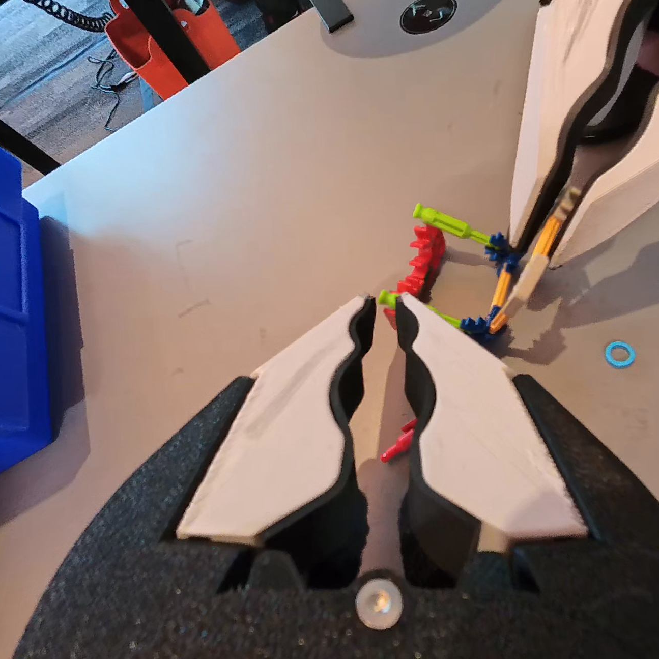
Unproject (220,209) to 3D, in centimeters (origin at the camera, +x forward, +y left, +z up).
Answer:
(25.7, 6.1, 7.0)

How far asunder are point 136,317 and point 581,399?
22.8 cm

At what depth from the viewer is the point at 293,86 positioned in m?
0.28

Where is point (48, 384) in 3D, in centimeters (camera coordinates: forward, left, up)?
(25.5, 15.3, -3.2)

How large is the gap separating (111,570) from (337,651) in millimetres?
36

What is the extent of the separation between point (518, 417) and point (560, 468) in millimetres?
14

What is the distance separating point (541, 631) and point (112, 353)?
0.24 meters

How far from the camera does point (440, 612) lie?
0.05 metres

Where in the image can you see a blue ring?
[619, 354]

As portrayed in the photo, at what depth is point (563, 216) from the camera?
110 mm

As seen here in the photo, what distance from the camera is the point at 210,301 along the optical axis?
0.23 meters

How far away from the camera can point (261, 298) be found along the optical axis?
21.7 centimetres

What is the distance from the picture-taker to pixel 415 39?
0.814ft

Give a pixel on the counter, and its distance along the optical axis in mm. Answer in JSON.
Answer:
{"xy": [269, 170], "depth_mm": 253}

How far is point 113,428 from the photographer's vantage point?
0.730 ft

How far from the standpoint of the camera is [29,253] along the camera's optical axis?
28.3cm
